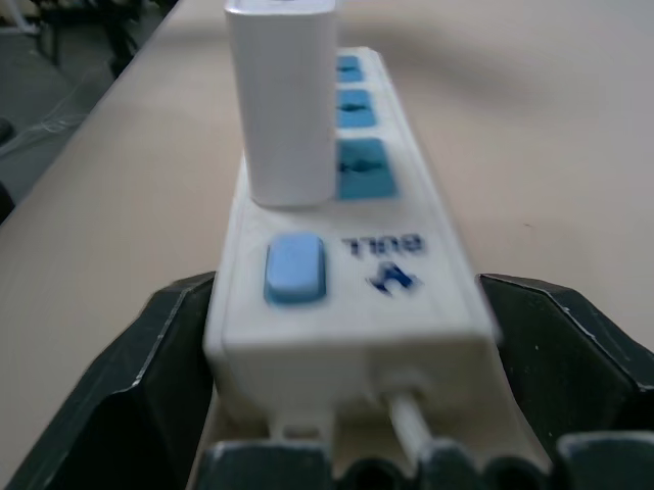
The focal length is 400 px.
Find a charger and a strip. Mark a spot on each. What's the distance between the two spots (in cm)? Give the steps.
Charger: at (285, 103), depth ≈ 8.9 cm
Strip: at (347, 297), depth ≈ 8.4 cm
Gap in the image plane ≈ 4.4 cm
Depth gap = 8.9 − 8.4 = 0.5 cm
Distance = √(gap in the image plane² + depth gap²) = √(4.4² + 0.5²) = 4.4 cm
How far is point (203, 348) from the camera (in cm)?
7.5
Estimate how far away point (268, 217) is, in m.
0.103
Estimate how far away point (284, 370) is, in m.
0.079
